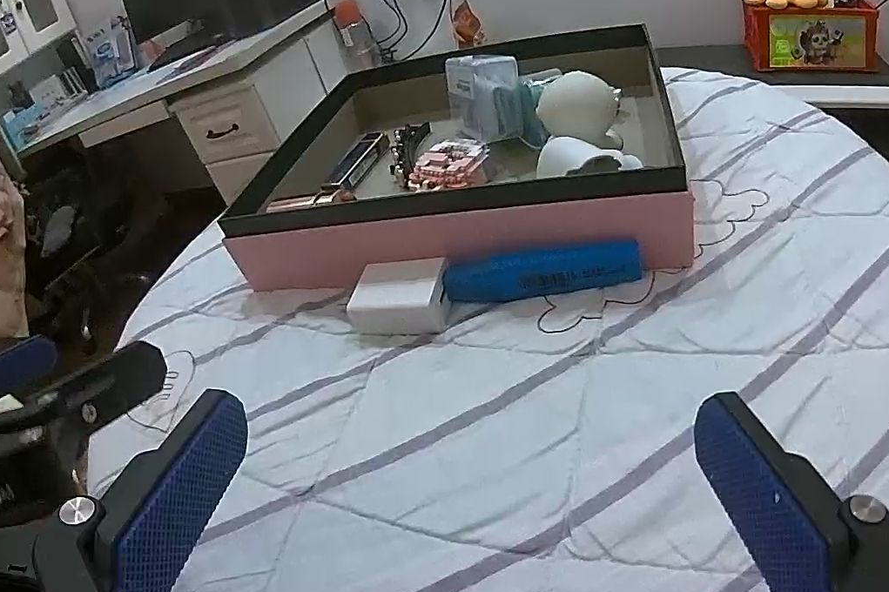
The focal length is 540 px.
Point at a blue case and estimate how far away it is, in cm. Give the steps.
Position in the image: (522, 274)
Endpoints: (445, 285), (639, 259)
Size in the image = √((639 - 445)² + (285 - 259)²) = 196 px
True size ≈ 10.1 cm
Depth = focal length · true size / size in the image = 540 · 10.1 / 196 = 27.8 cm
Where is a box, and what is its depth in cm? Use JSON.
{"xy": [823, 39], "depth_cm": 96.6}
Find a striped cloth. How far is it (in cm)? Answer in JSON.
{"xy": [469, 554], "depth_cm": 17.5}
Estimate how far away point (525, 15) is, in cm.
138.4
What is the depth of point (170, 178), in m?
2.345
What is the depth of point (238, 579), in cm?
18.1
